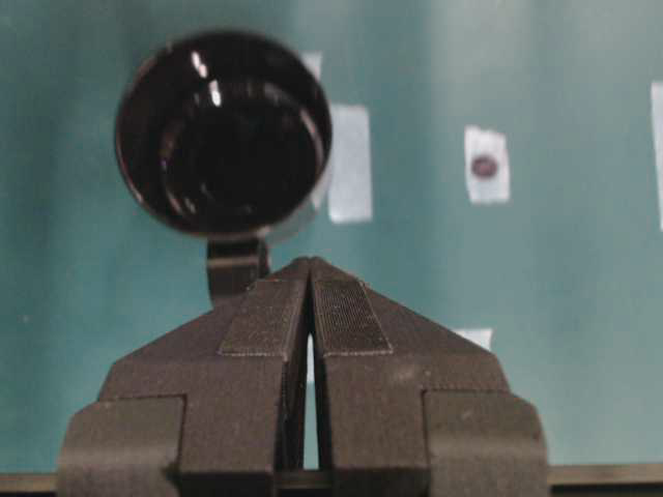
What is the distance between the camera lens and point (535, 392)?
269 millimetres

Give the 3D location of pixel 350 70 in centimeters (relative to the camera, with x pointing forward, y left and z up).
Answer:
(28.4, -1.5, 7.5)

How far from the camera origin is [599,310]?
0.271 metres

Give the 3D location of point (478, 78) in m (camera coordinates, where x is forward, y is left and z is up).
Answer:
(0.282, -0.070, 0.071)

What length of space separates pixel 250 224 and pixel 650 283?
0.552 ft

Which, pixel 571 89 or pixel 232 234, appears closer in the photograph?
pixel 232 234

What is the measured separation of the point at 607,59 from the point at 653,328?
0.116m

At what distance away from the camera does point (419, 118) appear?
281 mm

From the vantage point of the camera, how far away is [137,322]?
0.282m

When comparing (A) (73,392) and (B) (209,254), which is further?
(A) (73,392)

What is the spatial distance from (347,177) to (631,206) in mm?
120

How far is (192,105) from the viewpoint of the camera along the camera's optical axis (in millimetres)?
267

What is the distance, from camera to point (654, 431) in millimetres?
265

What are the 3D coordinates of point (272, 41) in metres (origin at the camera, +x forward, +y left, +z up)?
(0.235, 0.015, 0.072)

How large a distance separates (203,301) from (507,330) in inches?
5.06

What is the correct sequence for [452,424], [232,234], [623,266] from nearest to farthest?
1. [452,424]
2. [232,234]
3. [623,266]

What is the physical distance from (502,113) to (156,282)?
0.165 m

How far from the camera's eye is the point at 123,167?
217 mm

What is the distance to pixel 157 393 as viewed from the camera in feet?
0.254

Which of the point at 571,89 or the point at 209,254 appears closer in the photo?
the point at 209,254

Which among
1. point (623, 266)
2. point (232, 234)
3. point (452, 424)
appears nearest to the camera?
point (452, 424)

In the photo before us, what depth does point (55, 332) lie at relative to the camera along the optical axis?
28.3cm
